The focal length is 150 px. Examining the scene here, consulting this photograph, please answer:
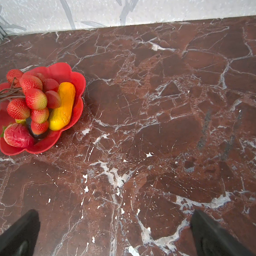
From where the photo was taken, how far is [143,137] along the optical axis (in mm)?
335

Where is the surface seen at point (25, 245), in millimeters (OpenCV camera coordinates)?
(-54, 58, 76)

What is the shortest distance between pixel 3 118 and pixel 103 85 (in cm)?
27.2

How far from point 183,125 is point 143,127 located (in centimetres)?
8.3

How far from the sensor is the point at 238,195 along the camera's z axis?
0.877ft

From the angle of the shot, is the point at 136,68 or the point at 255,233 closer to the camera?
the point at 255,233

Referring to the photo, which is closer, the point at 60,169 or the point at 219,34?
the point at 60,169

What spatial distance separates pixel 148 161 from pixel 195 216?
0.715ft

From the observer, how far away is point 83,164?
0.33 m

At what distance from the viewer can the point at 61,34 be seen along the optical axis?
56.3 centimetres

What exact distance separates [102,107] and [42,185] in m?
0.22

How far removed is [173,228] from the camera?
0.26 m

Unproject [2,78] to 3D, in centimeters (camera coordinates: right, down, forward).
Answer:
(-45.1, -16.8, 51.4)

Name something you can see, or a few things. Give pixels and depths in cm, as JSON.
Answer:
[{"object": "bench", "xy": [184, 109], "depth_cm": 34.7}]

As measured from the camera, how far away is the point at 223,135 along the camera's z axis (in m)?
0.31

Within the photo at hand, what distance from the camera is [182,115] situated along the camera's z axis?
0.34m

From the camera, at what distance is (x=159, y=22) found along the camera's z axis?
1.663ft

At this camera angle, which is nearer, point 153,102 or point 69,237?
point 69,237
